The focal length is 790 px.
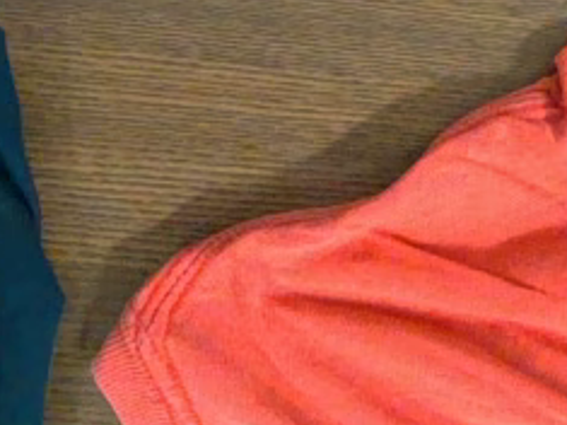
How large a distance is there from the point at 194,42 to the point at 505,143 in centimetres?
10.1

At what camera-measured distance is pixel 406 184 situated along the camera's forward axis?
23.3cm

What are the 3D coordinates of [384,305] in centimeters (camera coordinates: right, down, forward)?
(3.1, 2.8, 23.7)

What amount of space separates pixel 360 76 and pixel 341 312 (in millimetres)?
74

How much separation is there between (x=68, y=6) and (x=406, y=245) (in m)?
0.128

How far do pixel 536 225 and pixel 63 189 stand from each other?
0.476 ft

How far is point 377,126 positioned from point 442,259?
46 millimetres

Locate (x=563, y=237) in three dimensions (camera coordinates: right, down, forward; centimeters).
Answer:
(8.6, 0.8, 23.8)

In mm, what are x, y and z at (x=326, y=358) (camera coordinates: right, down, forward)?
(13, 43, 234)

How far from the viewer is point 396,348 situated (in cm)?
23.4

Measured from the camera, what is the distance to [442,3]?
248mm

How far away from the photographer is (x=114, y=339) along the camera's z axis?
229 mm

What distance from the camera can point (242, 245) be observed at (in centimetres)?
22.9

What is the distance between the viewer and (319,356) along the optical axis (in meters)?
0.234

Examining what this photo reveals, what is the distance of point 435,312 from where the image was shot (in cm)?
23.5

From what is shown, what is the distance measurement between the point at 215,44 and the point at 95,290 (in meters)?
0.084

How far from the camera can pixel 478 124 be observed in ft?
0.777

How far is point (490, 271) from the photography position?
0.235 metres
